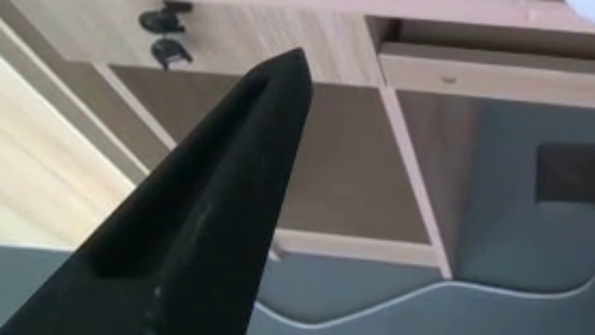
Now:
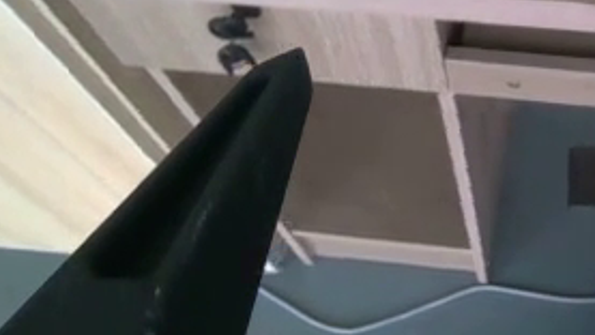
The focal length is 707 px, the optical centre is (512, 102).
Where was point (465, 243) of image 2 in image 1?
[425, 239]
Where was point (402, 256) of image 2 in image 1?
[367, 252]
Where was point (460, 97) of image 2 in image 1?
[401, 93]
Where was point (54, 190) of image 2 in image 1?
[11, 184]
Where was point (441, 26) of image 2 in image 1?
[371, 22]
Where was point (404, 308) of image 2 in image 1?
[369, 303]
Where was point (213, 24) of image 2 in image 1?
[144, 19]
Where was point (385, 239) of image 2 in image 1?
[348, 235]
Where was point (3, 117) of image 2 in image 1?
out of view
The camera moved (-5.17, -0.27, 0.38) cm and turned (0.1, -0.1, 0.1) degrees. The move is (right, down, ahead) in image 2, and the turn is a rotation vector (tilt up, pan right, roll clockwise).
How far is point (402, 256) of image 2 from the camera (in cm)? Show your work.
In image 1: (367, 252)
Lens distortion: small
With the camera's turn undone = (367, 252) rotated by (-0.1, 0.1, -0.1) degrees = (368, 253)
Disparity in x = 368 − 402 = -34 px
Pixels from centre = 368 − 512 = -144 px
Depth = (focal length × move right − pixels from centre × move ahead) ÷ disparity = (707 × (-5.17) − (-144) × 0.38) ÷ (-34) = (-3655.19 − (-54.72)) ÷ (-34) = -3600.47 ÷ (-34) = 105.9 cm
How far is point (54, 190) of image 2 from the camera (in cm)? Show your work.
In image 1: (11, 184)
Lens distortion: small
With the camera's turn undone = (11, 184) rotated by (-0.1, 0.1, -0.1) degrees = (13, 186)
Disparity in x = 13 − 54 = -41 px
Pixels from centre = 13 − 512 = -499 px
Depth = (focal length × move right − pixels from centre × move ahead) ÷ disparity = (707 × (-5.17) − (-499) × 0.38) ÷ (-41) = (-3655.19 − (-189.62)) ÷ (-41) = -3465.57 ÷ (-41) = 84.5 cm
